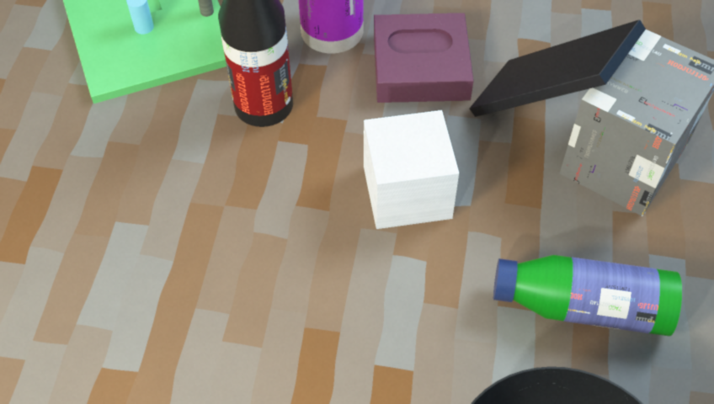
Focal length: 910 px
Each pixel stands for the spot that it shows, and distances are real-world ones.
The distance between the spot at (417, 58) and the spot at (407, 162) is 14.1 cm.
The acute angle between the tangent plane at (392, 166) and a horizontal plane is 0°.
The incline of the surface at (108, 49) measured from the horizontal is 0°.
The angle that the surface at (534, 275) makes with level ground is 24°.
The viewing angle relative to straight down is 34°.
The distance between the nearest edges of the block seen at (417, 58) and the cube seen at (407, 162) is 6.0 cm.
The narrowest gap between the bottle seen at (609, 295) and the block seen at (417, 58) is 17.3 cm.
